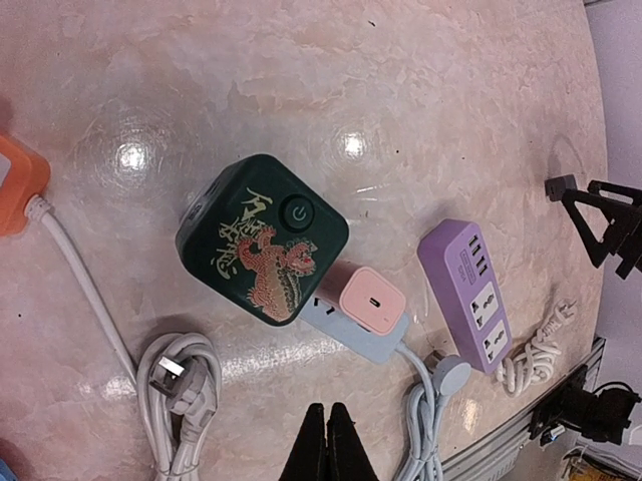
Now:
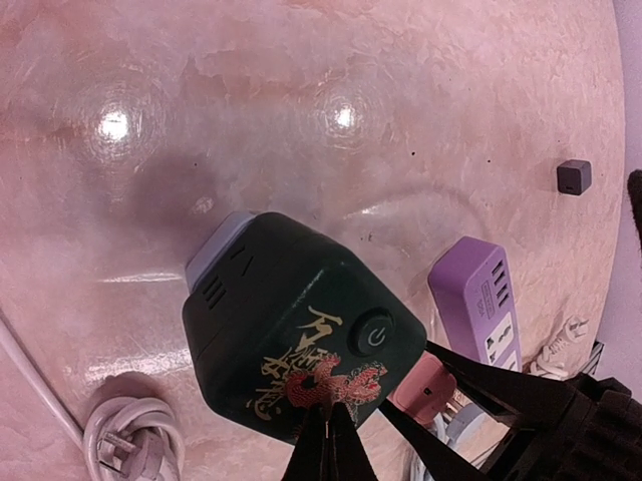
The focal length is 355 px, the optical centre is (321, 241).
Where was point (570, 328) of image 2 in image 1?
[559, 310]
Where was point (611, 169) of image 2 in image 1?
[592, 168]
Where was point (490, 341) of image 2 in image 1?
[474, 305]
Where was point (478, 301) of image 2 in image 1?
[459, 266]
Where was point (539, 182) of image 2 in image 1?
[513, 177]
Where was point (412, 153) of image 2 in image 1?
[397, 151]
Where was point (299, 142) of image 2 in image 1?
[311, 143]
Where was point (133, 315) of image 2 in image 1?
hidden
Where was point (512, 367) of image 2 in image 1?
[501, 335]
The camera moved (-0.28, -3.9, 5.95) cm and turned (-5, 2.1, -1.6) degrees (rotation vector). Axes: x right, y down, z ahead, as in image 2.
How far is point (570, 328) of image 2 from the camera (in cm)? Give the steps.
Same point in image 1: (559, 310)
Lens distortion: too large to triangulate
Depth ≈ 33.7 cm
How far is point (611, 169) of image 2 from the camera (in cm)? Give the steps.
Same point in image 1: (592, 168)
Lens distortion: too large to triangulate
Depth ≈ 39.2 cm
